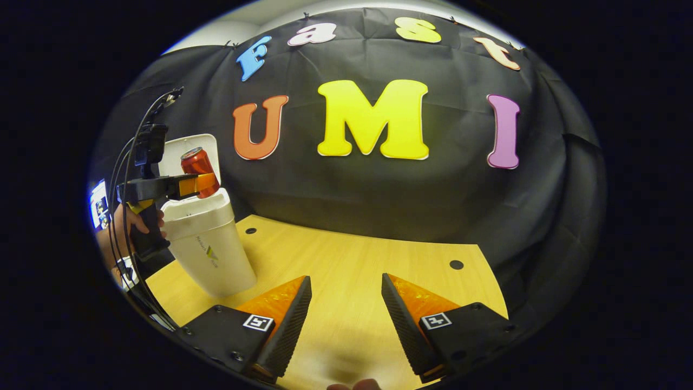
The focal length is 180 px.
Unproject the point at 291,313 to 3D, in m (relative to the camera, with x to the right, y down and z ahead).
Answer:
(-0.036, 0.080, 0.082)

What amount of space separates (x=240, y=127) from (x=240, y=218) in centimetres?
52.6

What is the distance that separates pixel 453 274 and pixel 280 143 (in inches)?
31.08

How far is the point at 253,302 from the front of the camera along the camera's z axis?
0.088 m

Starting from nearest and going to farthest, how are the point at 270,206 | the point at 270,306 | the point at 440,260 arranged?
the point at 270,306
the point at 440,260
the point at 270,206

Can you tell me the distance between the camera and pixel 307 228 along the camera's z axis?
28.59 inches

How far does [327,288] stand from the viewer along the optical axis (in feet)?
1.377

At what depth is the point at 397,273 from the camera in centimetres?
47.9

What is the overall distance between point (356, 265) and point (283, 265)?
0.781 feet

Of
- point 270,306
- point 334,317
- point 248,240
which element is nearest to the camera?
point 270,306

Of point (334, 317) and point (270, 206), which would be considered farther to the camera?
point (270, 206)

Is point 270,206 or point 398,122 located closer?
point 398,122

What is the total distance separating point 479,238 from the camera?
0.531 metres

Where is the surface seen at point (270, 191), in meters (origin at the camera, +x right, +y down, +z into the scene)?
(-0.318, -0.041, 0.662)

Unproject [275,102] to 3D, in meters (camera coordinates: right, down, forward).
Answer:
(-0.272, -0.415, 0.509)

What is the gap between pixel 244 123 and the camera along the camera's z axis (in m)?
0.566

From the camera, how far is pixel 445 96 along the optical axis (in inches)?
13.90

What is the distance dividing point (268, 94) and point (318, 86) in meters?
0.214

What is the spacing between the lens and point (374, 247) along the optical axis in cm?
61.4

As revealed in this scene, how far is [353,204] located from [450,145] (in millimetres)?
385

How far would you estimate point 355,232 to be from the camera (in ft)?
2.201

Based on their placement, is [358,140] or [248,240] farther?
[248,240]

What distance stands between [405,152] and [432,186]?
0.144 metres
